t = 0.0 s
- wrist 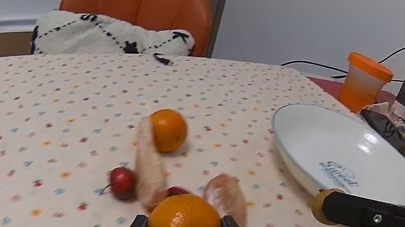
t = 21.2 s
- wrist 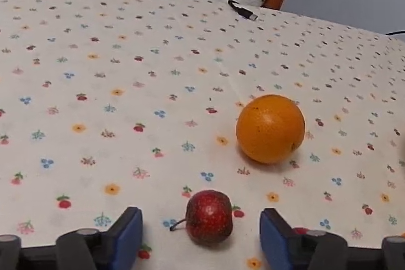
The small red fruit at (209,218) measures two centimetres across.
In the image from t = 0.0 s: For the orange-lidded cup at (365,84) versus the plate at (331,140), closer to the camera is the plate.
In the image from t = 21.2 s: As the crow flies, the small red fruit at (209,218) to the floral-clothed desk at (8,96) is sixteen centimetres.
